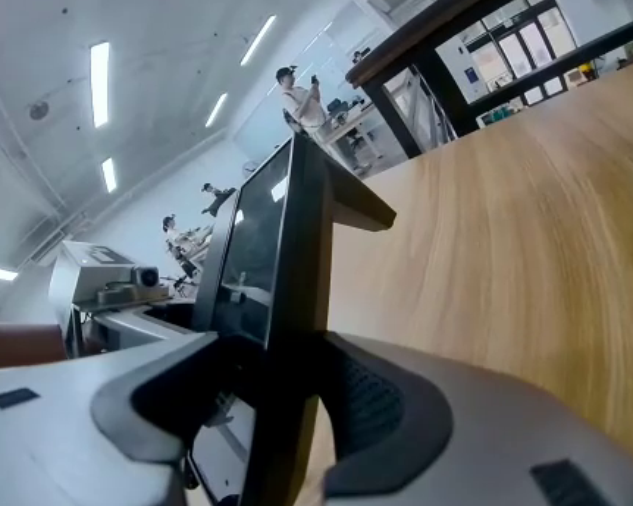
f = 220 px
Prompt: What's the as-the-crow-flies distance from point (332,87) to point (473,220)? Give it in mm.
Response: 4912 mm

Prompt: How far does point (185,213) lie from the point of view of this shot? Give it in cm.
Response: 442.2 cm

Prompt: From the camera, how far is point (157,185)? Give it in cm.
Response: 409.5 cm

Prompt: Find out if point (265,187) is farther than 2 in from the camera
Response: yes

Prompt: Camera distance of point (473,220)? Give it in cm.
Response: 27.3 cm

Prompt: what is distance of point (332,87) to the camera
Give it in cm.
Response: 387.2 cm

